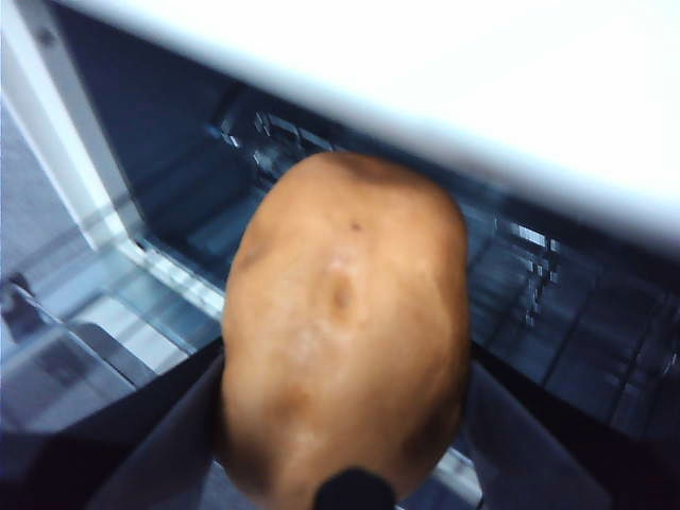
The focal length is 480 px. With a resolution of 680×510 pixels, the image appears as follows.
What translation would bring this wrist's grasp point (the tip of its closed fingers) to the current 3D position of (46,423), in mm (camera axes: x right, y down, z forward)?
(-149, 58, 103)

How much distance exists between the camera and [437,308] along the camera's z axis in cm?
9.6

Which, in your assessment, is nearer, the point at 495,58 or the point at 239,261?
the point at 495,58

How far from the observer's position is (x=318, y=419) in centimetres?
8.9

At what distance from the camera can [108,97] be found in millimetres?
215

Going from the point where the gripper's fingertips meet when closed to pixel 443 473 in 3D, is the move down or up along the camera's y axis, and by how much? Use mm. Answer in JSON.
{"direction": "down", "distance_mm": 59}

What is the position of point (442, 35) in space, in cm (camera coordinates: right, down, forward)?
(1.7, -3.9, 8.6)

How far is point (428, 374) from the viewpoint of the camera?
0.314 feet

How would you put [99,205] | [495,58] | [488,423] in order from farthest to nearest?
[99,205] > [488,423] > [495,58]

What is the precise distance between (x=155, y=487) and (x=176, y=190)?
0.669 ft

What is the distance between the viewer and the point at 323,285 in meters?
0.093

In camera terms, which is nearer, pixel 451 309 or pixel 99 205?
pixel 451 309

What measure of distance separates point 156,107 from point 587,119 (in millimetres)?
211

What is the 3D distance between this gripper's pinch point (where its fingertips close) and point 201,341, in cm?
12.5

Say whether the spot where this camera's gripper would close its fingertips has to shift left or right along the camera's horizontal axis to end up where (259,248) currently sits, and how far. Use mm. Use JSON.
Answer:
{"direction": "left", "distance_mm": 19}

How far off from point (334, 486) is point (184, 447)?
40 mm

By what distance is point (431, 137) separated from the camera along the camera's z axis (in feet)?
0.341

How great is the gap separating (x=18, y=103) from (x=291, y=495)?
8.01 inches

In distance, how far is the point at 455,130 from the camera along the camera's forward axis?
0.098 metres

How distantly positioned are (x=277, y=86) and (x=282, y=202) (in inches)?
1.23

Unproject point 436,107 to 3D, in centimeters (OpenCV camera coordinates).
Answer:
(1.8, -2.9, 9.6)

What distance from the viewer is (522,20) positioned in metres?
0.080

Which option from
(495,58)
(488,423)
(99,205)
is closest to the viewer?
(495,58)

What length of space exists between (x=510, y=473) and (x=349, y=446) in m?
0.034

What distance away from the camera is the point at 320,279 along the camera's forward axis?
9.3 centimetres

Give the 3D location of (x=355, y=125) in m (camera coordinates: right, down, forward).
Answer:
(0.002, -0.031, 0.117)

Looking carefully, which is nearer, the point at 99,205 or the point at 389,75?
the point at 389,75
